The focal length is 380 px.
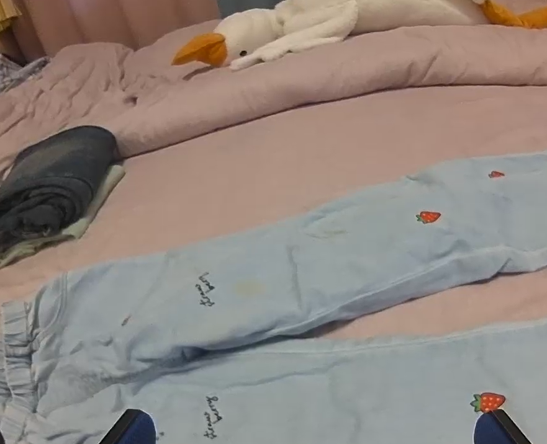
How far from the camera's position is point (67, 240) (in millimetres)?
547

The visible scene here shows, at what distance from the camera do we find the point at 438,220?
0.940 ft

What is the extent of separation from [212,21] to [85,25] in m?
0.635

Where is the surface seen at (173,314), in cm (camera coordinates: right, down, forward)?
(-7.6, 6.6, 27.4)

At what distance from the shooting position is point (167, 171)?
60.4 centimetres

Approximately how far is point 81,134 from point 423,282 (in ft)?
2.021

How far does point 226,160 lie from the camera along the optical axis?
0.563 metres

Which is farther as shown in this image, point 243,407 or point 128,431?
point 243,407

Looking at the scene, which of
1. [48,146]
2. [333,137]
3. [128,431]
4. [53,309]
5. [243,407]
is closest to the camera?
[128,431]

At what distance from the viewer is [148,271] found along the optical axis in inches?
15.02

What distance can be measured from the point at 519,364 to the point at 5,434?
43.7 centimetres

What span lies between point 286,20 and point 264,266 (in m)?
0.768

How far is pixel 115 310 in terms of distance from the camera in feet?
1.195

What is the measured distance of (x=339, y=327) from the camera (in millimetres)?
272

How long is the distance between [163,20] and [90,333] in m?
1.392

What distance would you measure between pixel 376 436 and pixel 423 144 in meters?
0.362

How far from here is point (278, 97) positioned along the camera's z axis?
0.633 m

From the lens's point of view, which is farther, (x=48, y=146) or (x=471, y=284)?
(x=48, y=146)

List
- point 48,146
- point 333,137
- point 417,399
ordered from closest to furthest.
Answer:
point 417,399 < point 333,137 < point 48,146

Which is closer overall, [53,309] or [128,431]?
[128,431]

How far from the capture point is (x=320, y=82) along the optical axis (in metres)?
0.614

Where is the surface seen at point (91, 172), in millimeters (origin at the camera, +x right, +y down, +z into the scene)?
(-298, -93, 580)

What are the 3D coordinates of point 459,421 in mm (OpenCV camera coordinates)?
(111, 116, 187)
